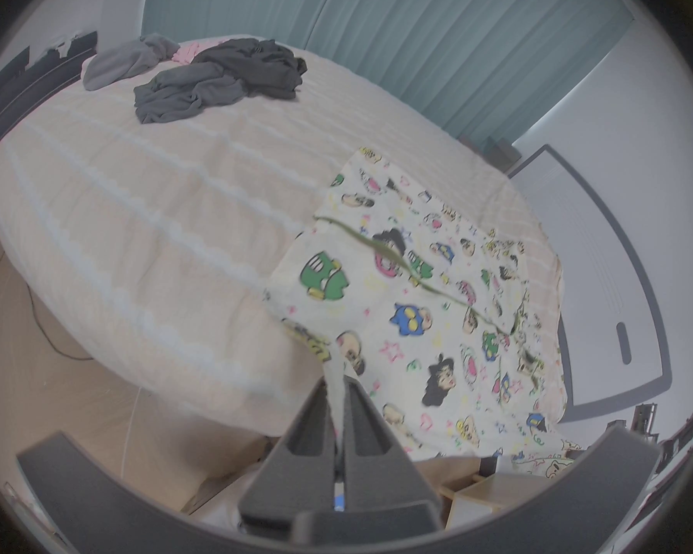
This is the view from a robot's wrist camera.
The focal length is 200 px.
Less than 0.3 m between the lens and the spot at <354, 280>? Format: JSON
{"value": true}
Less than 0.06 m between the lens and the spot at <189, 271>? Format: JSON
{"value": false}
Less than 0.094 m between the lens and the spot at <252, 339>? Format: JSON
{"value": false}
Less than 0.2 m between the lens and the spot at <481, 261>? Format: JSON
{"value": false}
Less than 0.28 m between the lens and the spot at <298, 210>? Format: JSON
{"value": true}
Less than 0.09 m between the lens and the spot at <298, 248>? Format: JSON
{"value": false}
